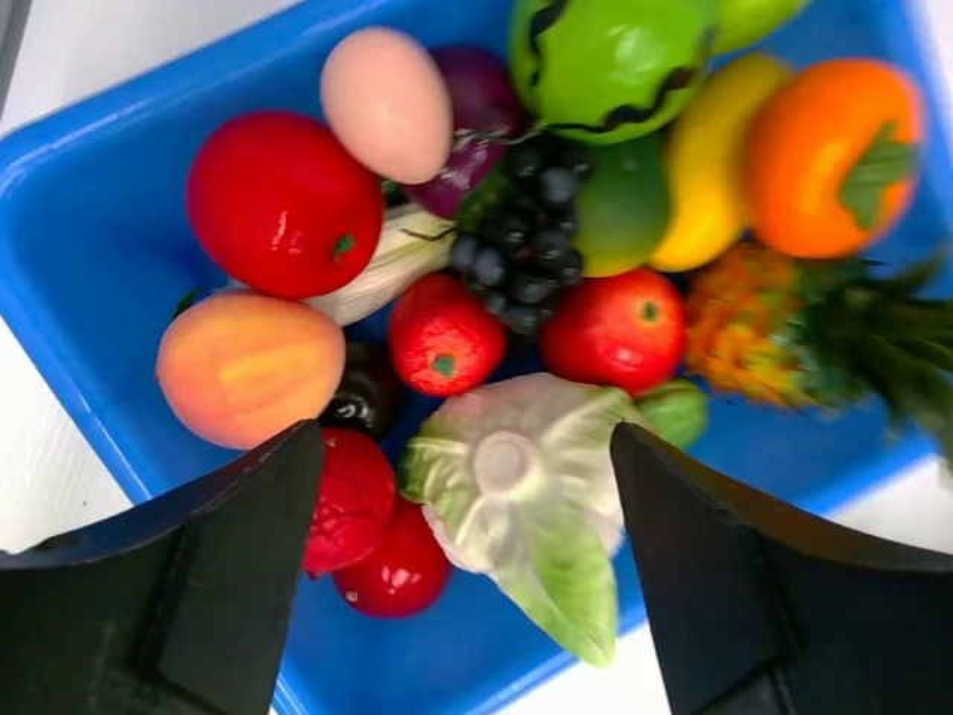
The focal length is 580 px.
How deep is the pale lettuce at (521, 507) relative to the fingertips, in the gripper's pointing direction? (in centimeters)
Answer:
About 4.0 centimeters, forward only.
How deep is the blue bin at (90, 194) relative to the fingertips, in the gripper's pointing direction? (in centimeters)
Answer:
About 11.7 centimeters, forward only.
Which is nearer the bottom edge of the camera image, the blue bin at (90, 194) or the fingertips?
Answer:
The fingertips are closer to the bottom edge than the blue bin at (90, 194).
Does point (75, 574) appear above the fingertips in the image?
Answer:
No.
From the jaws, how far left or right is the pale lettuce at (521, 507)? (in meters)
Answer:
It's 0.021 meters right.
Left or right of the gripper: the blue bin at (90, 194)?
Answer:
Left!
